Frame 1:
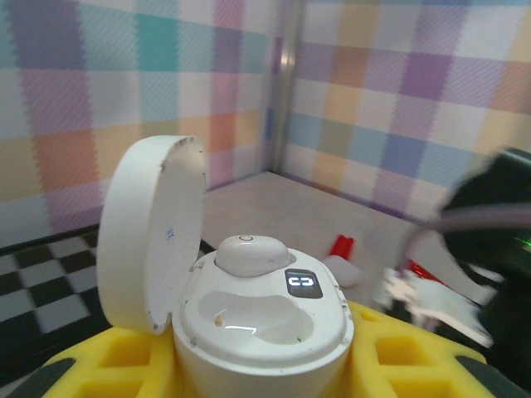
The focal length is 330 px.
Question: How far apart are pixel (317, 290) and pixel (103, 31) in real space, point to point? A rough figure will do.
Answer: approx. 22 in

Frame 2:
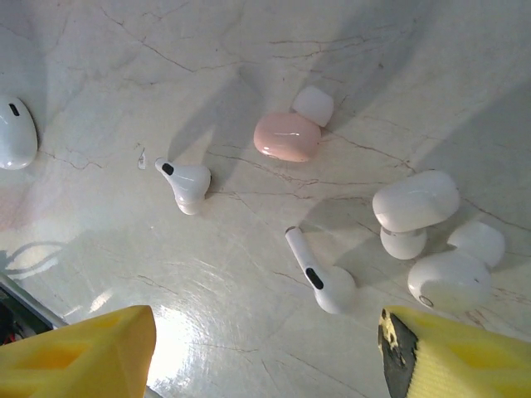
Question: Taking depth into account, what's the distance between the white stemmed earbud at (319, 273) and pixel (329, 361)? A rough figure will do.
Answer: approx. 2 in

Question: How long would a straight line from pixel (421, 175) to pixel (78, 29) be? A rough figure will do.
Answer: approx. 7 in

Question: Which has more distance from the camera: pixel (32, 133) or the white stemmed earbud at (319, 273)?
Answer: pixel (32, 133)

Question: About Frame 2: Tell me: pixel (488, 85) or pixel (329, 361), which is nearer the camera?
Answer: pixel (488, 85)

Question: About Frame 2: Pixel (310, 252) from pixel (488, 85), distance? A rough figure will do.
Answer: approx. 3 in

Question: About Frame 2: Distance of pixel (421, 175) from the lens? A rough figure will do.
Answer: approx. 3 in

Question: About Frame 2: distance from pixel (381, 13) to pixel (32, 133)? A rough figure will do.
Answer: approx. 8 in

